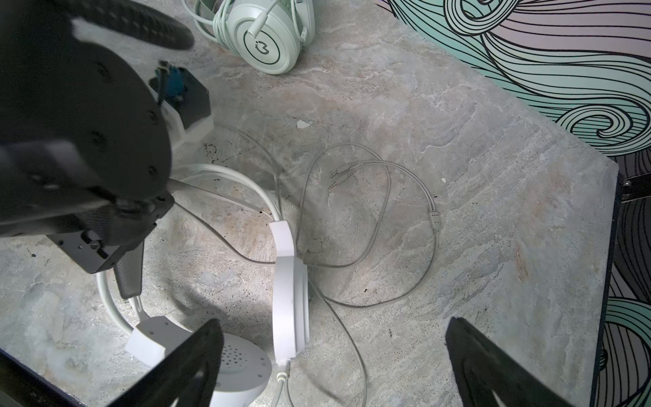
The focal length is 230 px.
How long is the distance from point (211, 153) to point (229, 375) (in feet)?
0.842

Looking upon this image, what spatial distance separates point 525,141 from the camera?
1.428ft

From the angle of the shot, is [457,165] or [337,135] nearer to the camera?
[337,135]

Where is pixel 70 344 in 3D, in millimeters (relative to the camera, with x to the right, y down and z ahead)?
(-285, 144, 246)

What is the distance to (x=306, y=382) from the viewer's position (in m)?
0.273

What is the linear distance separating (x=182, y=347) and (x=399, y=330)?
0.961 feet

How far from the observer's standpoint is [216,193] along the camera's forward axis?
0.313m

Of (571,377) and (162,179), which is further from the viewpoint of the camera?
(571,377)

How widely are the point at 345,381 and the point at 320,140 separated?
1.011ft

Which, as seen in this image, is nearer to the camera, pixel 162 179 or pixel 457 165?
pixel 162 179

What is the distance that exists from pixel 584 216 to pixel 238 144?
1.980ft

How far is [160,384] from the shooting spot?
0.209ft

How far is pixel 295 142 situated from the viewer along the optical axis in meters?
0.354

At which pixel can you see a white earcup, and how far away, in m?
(243, 355), 0.234 m

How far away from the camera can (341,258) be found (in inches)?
12.56

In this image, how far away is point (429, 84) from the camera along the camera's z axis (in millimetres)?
431

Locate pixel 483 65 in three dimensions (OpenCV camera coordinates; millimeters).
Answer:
(302, -257, 466)

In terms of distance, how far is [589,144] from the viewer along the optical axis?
1.546 ft
